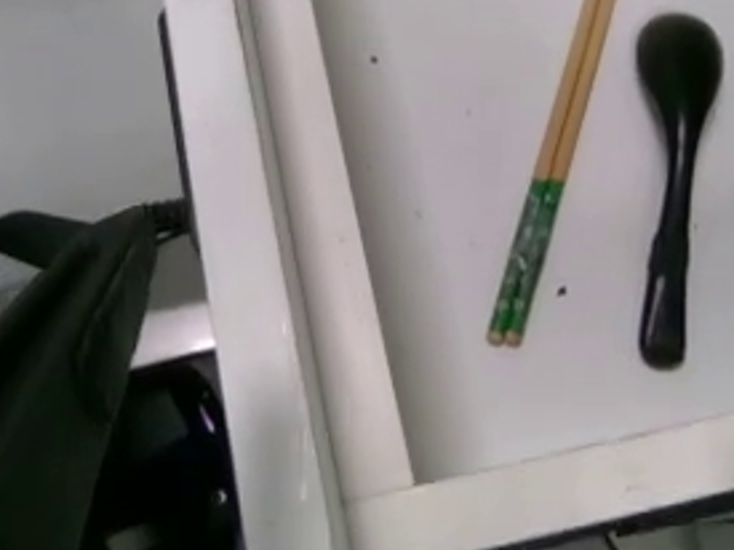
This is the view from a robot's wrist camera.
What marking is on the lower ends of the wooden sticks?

green bands with a pale pattern

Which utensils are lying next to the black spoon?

a pair of chopsticks

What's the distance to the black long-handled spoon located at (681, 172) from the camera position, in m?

0.349

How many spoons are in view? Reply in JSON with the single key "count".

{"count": 1}

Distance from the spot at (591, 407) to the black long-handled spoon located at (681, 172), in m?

0.104

